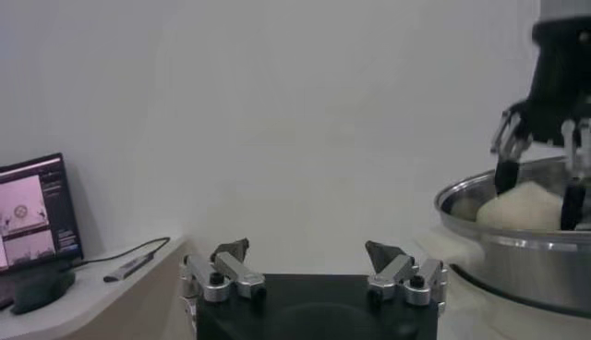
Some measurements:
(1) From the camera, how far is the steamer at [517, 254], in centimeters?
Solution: 26.9
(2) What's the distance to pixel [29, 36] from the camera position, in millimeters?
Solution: 703
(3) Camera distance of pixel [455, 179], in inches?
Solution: 26.4
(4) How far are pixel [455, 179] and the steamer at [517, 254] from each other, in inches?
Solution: 17.1
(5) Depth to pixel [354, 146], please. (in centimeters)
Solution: 67.8
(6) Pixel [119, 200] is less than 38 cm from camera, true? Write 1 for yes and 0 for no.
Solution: 0
